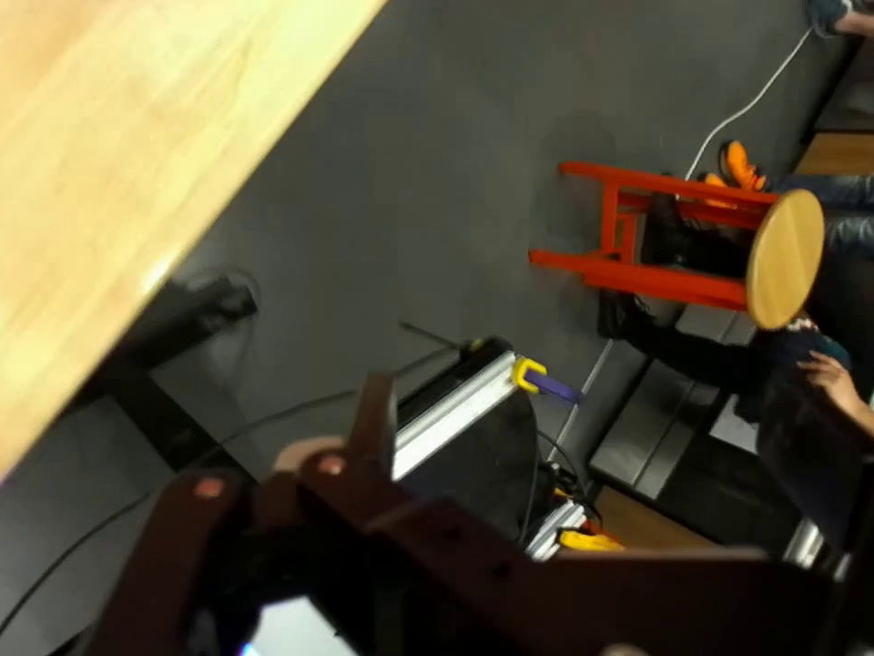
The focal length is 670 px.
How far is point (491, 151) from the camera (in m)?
2.166
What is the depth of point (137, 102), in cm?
33.2
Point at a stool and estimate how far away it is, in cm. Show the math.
Location: (786, 260)
Opposite edges: (664, 297), (693, 181)
Span in the image = sqrt((693 - 664)^2 + (297 - 181)^2) = 120 px
Actual span ≈ 40.4 cm
Depth = focal length * actual span / span in the image = 670 * 40.4 / 120 = 225.6 cm
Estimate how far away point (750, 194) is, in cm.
216.8
